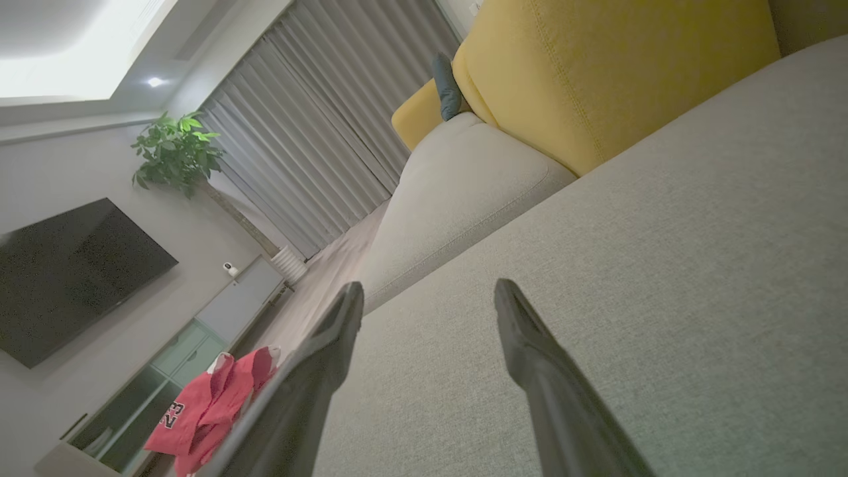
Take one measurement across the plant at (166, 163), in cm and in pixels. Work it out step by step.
True span ≈ 79.4 cm
Opposite edges: (141, 186), (206, 129)
Apparent span = √((206 - 141)² + (186 - 129)²) = 86 px
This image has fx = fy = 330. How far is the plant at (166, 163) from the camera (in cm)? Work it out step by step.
Distance = focal length × true span / apparent span = 330 × 79.4 / 86 = 304.7 cm
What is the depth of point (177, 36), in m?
2.839
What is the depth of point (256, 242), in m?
3.751
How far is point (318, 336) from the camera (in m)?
0.084
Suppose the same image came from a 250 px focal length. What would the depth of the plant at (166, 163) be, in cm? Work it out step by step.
Distance = focal length × true span / apparent span = 250 × 79.4 / 86 = 230.8 cm
